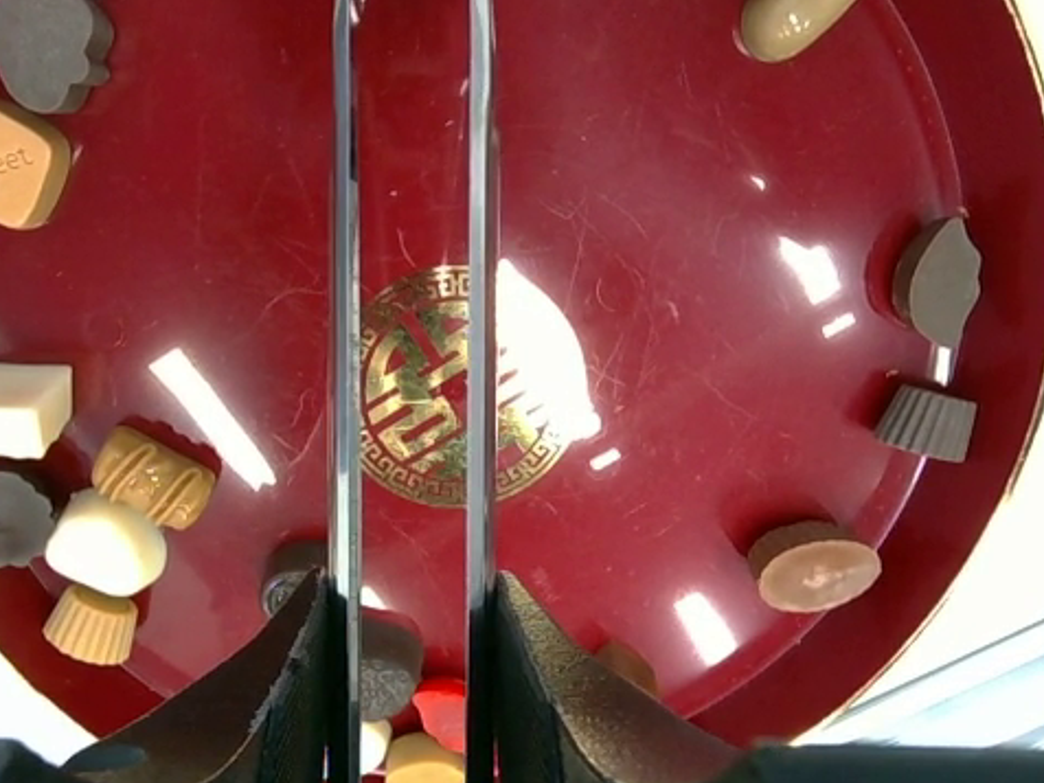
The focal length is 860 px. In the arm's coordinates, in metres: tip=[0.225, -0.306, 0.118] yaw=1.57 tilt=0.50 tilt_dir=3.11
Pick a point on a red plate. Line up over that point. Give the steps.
Red plate: at (713, 207)
Where the gripper would land: (407, 423)
Error right in the picture ≈ 0.079 m
Error up in the picture ≈ 0.058 m
Picture right, in the arm's axes = (cos(yaw), sin(yaw)) = (cos(1.57), sin(1.57)) = (0.001, 1.000)
Picture up, in the arm's axes = (-sin(yaw), cos(yaw)) = (-1.000, 0.001)
Move = error right × picture right + error up × picture up = 0.079 × (0.001, 1.000) + 0.058 × (-1.000, 0.001) = (-0.058, 0.079) m
Goal = tip + move = (0.225, -0.306) + (-0.058, 0.079) = (0.167, -0.227) m
Length of the move = √((-0.058)² + 0.079²) = 0.098 m
Lined up before the move (within 0.02 m)? 0.098 ≥ 0.02, so no
